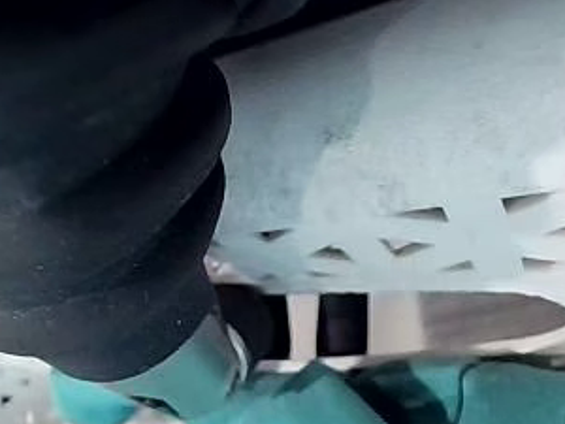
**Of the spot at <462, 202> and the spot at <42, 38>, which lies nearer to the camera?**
spot at <42, 38>

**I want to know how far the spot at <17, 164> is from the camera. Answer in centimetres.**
5.8

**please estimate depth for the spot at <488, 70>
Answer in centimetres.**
7.1

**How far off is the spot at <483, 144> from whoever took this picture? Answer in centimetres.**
7.5

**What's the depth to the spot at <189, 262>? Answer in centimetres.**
7.6

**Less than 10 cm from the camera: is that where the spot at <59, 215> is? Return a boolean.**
True

